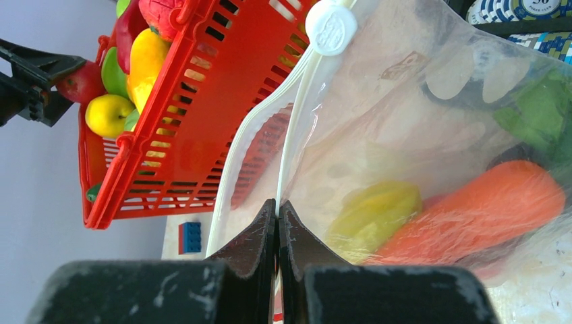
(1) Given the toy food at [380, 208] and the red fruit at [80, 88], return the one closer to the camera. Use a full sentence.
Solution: Between the toy food at [380, 208] and the red fruit at [80, 88], the one more in the foreground is the toy food.
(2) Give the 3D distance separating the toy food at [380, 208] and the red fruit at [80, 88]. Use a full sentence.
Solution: The vector from the toy food at [380, 208] to the red fruit at [80, 88] has a length of 0.505 m.
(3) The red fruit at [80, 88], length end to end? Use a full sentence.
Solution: At full length, the red fruit at [80, 88] measures close to 0.066 m.
